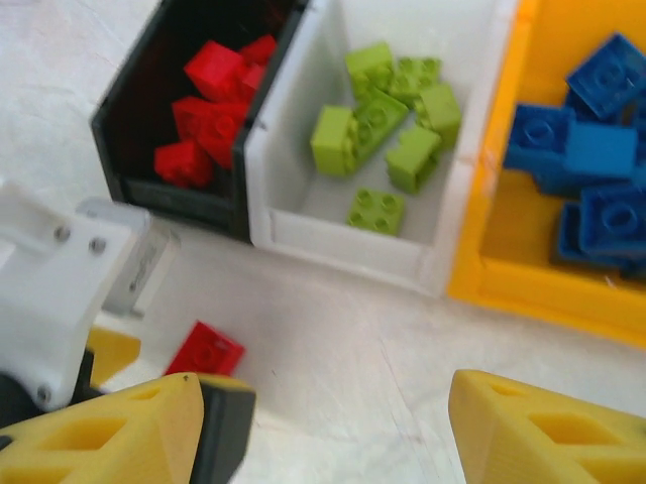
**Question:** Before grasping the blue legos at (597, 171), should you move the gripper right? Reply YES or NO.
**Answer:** YES

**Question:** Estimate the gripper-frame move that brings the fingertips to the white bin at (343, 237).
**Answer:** Right by 0.5 in, down by 1.0 in and forward by 5.4 in

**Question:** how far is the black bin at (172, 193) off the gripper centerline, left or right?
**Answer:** Left by 4.0 in

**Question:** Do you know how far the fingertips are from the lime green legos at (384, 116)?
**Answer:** Around 9.1 in

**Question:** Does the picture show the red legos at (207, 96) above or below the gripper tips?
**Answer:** Above

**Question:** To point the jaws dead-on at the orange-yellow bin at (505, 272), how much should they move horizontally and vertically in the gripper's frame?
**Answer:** Right by 3.6 in and down by 1.1 in

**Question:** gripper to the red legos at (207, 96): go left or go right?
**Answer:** Left

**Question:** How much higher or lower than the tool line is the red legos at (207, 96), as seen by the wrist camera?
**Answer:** Up by 1.5 in

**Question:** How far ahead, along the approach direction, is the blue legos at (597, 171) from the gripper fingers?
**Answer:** Around 5.4 in

